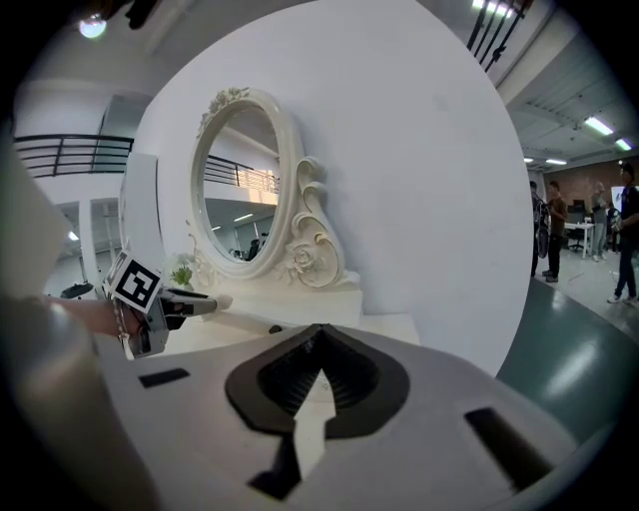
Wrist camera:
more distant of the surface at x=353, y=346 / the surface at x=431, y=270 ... the surface at x=431, y=270
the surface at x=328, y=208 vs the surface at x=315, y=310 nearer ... the surface at x=315, y=310
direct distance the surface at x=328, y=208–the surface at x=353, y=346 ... 35.8 cm
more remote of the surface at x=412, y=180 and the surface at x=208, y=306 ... the surface at x=412, y=180
